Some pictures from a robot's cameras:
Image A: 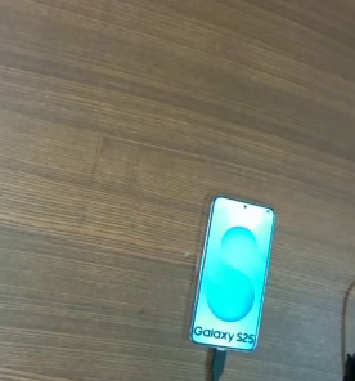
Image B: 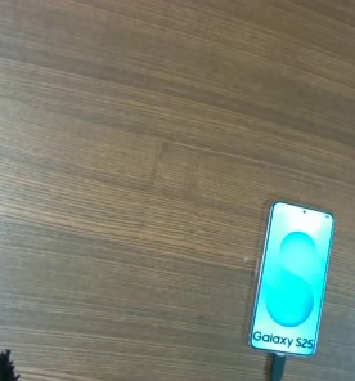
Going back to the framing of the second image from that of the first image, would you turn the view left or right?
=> Left
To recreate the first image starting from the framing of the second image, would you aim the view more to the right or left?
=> Right
